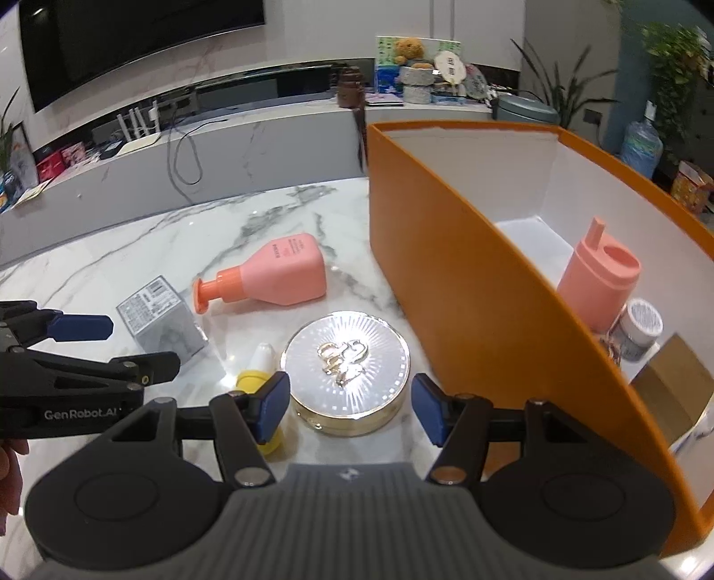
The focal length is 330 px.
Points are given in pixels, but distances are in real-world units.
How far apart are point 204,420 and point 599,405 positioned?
0.375ft

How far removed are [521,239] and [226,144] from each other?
1155 millimetres

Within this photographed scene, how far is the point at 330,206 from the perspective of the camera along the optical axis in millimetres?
363

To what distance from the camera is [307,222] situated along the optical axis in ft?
1.11

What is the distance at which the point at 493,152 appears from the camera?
0.860 ft

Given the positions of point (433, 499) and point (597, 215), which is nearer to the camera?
point (433, 499)

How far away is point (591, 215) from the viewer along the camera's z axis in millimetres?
258

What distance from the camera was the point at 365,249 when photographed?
0.30 metres

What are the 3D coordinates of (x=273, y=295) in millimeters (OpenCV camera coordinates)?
(-58, -3, 241)

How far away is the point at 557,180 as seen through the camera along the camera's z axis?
28.8cm

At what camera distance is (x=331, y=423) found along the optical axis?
16.5cm

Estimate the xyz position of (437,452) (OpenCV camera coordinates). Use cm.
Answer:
(4.7, 8.5, 16.8)

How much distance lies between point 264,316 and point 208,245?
131 millimetres

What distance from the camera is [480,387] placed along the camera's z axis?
0.15m

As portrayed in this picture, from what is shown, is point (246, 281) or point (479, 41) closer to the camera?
point (246, 281)

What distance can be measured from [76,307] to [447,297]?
35.9cm

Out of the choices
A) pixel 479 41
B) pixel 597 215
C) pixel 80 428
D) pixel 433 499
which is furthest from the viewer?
pixel 479 41

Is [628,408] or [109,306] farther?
[109,306]

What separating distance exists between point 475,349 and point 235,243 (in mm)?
261

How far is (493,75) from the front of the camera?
4.038 ft

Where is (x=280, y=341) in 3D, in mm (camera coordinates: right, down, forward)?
(-51, 30, 232)

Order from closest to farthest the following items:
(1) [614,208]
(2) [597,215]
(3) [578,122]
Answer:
(1) [614,208], (2) [597,215], (3) [578,122]

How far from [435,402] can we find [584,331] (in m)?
0.05
